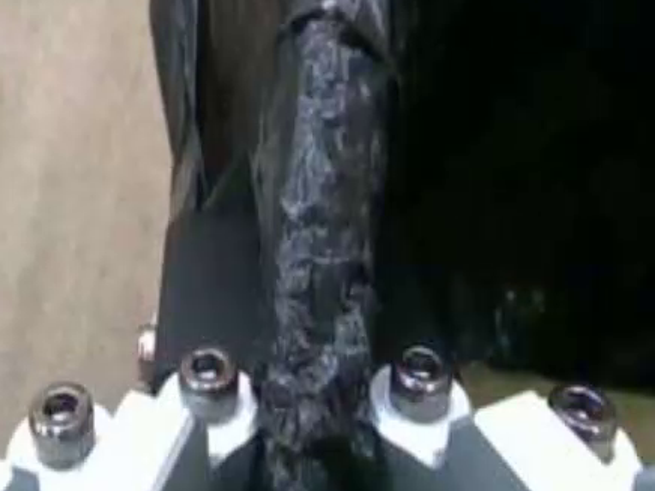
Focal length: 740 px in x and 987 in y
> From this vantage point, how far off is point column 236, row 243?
Around 11.8cm.
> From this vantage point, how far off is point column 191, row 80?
Around 14.5cm.
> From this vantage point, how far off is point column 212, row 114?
Around 14.1cm.
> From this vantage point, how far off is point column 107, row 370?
Around 49.8cm.
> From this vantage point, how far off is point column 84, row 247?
Around 53.3cm.
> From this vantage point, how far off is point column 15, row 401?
Around 49.1cm.
